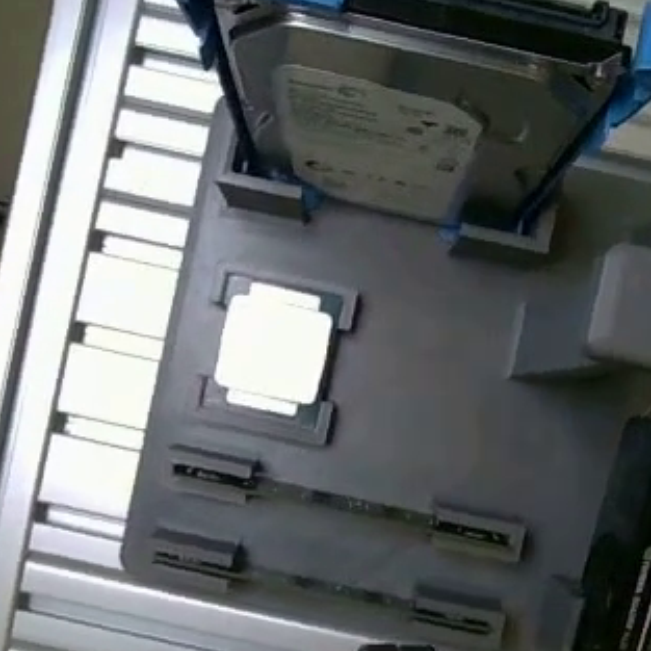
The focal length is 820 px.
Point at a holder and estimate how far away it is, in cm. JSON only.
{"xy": [439, 408], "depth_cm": 34.0}
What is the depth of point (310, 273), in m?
0.339
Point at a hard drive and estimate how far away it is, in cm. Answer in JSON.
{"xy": [419, 117], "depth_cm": 23.1}
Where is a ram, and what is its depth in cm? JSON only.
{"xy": [335, 506], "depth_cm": 34.1}
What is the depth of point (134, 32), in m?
0.346
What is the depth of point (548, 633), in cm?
33.0
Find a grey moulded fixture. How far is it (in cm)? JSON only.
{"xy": [439, 452], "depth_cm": 34.0}
